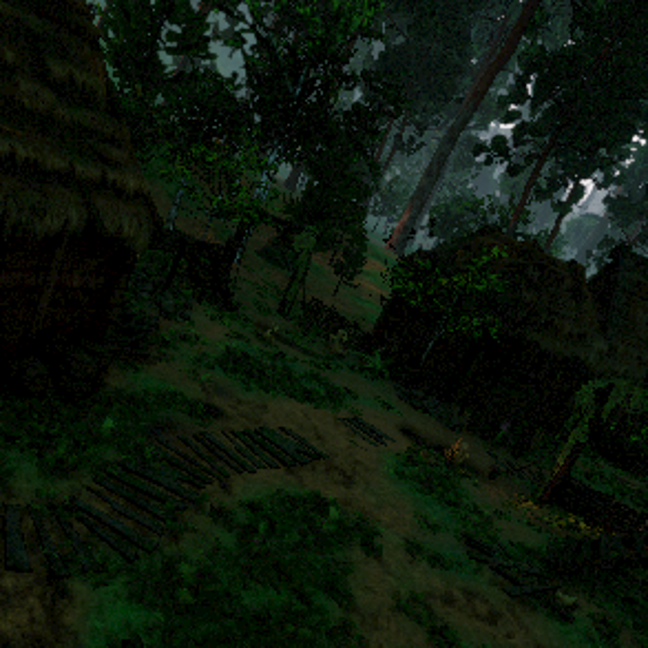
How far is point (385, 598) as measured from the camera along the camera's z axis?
38.2 ft

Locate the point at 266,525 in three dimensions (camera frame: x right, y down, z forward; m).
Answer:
(-0.96, 3.35, 11.23)

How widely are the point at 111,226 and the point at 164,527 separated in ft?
19.7

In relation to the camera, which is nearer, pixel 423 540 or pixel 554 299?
pixel 423 540

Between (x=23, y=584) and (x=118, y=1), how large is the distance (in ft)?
122

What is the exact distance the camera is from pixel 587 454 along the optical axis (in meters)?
28.2

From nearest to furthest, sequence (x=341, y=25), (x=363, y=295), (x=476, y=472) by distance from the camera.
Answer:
(x=476, y=472) → (x=341, y=25) → (x=363, y=295)

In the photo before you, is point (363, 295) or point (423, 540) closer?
point (423, 540)

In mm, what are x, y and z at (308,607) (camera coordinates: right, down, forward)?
(-247, 4388, 10391)

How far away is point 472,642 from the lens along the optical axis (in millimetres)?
11732

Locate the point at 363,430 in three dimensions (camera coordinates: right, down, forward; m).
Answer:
(1.02, 2.99, 19.16)

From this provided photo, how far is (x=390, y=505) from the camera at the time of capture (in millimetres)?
15475

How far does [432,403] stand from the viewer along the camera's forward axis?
2462 centimetres

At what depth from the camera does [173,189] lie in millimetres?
47032

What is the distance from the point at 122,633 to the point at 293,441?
844 centimetres

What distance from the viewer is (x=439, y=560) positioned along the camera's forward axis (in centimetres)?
1363

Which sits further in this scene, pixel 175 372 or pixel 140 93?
pixel 140 93

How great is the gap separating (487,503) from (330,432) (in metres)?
4.48

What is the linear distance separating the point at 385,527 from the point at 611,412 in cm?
2059

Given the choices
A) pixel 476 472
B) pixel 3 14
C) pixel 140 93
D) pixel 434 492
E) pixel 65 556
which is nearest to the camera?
pixel 65 556

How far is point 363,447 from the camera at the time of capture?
1791cm

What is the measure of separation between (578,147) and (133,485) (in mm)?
62119

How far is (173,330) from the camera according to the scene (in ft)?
64.3
